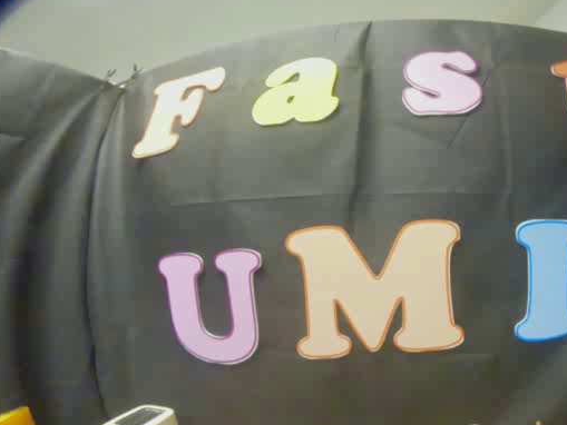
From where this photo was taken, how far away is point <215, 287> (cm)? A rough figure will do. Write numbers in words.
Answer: seventy-eight centimetres
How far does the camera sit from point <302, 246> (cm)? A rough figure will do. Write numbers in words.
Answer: seventy-seven centimetres
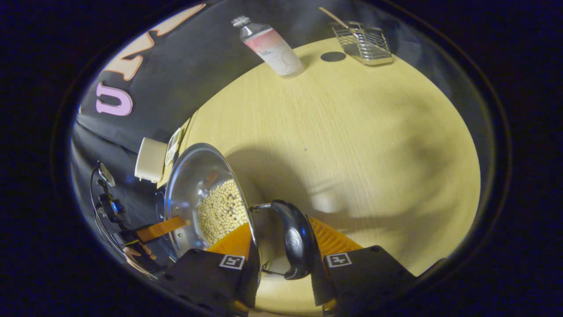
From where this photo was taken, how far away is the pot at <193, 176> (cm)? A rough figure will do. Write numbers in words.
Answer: twenty-three centimetres
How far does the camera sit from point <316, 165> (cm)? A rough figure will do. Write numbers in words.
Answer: eighteen centimetres
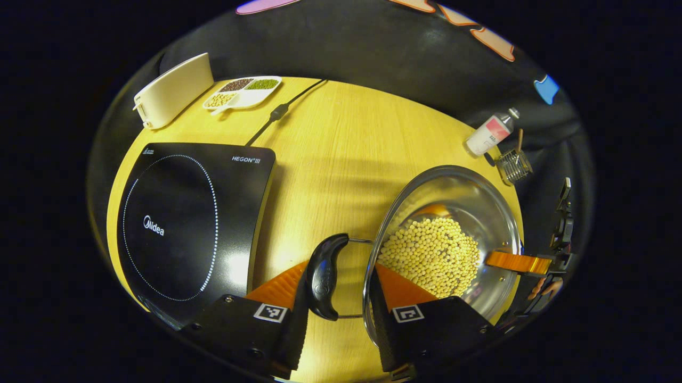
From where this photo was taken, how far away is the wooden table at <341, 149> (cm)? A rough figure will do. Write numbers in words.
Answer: twenty-three centimetres
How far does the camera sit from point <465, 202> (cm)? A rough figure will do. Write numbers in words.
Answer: nineteen centimetres
